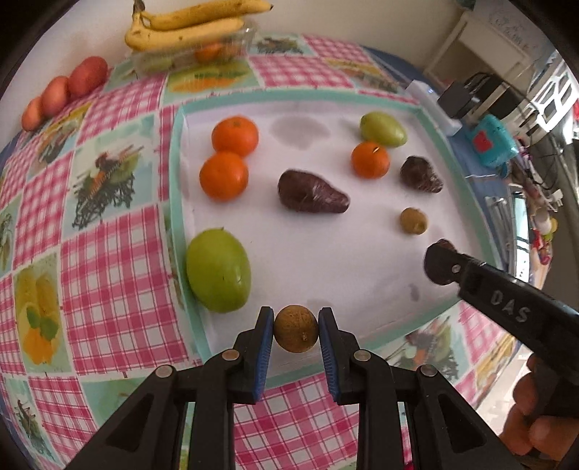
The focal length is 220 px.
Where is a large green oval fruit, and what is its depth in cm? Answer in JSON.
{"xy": [218, 269], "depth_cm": 10.8}
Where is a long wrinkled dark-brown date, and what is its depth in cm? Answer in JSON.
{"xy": [311, 197], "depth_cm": 13.5}
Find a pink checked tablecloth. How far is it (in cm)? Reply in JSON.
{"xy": [119, 253], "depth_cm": 12.8}
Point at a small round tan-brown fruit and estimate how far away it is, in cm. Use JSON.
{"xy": [296, 332], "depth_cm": 10.2}
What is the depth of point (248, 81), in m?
0.187
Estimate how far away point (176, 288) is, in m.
0.132
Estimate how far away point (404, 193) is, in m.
0.185
